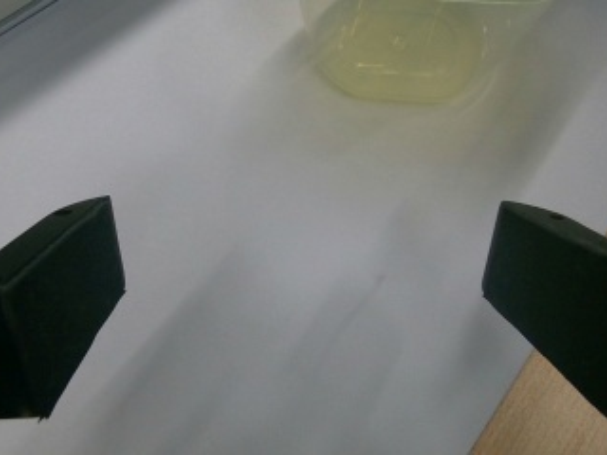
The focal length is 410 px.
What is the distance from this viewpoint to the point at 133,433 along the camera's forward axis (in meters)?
0.107

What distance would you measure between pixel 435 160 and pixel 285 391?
9.5 cm

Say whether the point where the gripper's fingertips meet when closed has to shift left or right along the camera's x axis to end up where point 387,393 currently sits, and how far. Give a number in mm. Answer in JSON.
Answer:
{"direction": "right", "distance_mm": 21}

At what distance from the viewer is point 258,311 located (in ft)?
0.404

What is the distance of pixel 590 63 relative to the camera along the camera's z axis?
176 mm

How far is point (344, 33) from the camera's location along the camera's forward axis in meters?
0.180

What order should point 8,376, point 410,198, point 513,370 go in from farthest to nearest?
point 410,198
point 513,370
point 8,376

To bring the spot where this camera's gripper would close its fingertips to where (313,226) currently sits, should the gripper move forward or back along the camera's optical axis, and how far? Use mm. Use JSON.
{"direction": "forward", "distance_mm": 25}

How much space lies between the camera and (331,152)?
0.151 meters

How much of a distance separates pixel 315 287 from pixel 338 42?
0.361 feet

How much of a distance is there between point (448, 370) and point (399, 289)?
1.04 inches

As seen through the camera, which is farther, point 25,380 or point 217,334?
point 217,334

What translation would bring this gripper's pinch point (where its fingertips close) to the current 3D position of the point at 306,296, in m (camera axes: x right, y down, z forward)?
(-0.001, 0.019, 0.014)

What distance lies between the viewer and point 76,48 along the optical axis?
0.172 m

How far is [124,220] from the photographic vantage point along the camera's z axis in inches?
5.32

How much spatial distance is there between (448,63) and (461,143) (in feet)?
0.135

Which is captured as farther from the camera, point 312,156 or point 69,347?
point 312,156

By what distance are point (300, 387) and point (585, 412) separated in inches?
3.03

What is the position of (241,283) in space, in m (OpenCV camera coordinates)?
(-0.019, 0.017, 0.127)

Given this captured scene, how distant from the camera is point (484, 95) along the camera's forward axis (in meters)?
0.166

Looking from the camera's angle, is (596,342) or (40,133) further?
(40,133)

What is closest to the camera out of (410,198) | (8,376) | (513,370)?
(8,376)

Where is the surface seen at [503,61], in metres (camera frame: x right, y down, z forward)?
(0.082, -0.068, 0.175)

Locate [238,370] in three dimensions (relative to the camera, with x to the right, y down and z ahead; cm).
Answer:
(-1.9, 4.1, 11.5)

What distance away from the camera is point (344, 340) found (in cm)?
12.1

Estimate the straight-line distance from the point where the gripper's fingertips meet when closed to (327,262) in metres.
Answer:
0.022
